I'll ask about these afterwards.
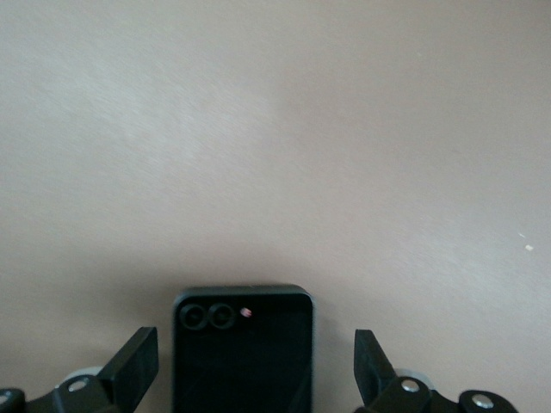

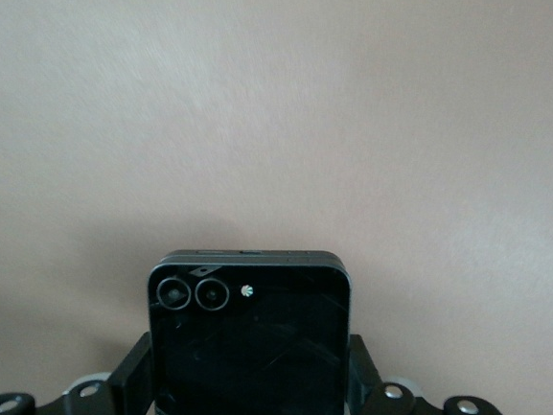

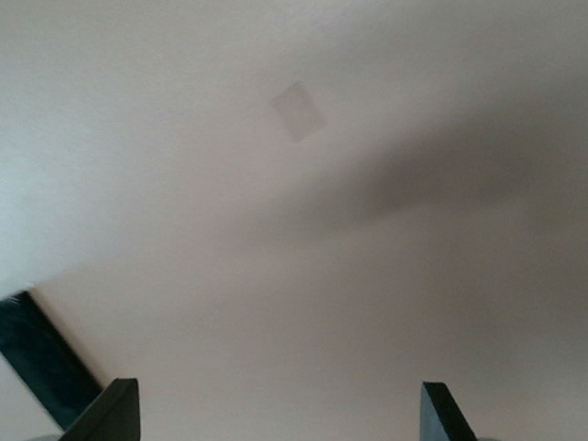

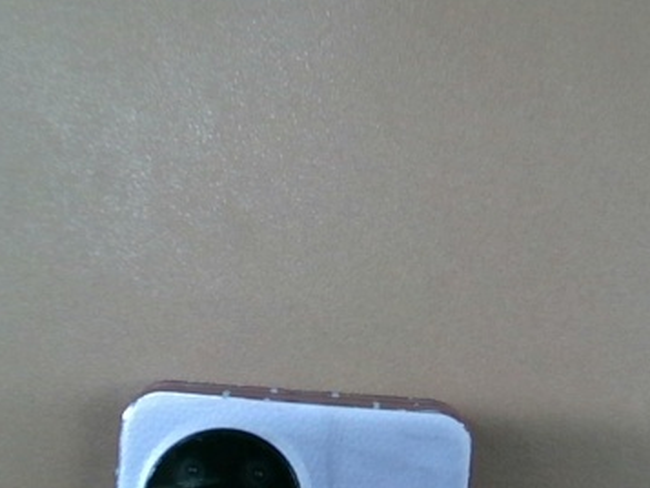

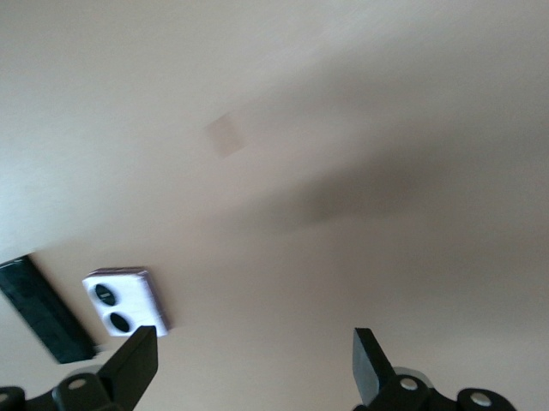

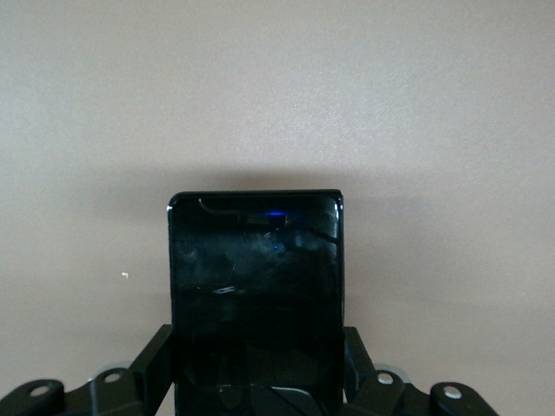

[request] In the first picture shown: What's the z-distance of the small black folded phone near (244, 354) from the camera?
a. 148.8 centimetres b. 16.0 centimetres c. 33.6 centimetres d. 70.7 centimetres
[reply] b
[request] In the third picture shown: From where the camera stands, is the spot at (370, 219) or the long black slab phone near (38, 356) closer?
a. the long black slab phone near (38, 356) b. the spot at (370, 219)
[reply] b
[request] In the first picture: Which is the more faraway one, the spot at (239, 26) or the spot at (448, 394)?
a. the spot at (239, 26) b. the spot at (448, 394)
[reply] b
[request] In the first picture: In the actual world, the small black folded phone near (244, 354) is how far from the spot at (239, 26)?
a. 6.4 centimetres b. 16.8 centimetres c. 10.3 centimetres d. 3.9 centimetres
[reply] b
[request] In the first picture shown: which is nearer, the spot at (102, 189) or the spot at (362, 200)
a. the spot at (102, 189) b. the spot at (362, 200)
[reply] a
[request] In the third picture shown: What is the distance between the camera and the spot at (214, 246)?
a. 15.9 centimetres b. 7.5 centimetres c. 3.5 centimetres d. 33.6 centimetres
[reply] d
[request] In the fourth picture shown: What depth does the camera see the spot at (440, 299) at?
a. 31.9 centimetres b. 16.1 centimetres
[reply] b
